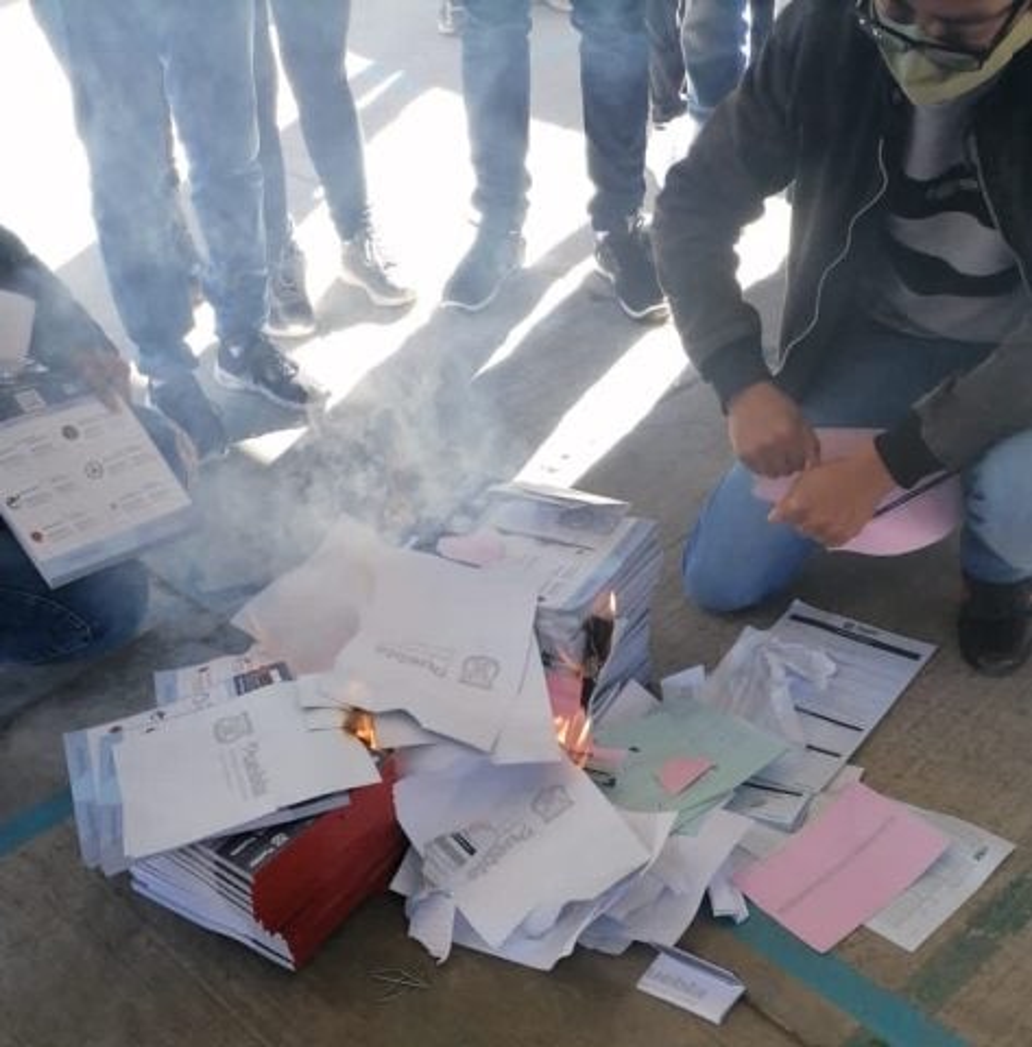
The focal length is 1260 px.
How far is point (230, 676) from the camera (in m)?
1.559
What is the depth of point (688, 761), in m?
1.548
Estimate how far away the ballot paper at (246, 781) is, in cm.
139.5
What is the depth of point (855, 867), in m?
1.438
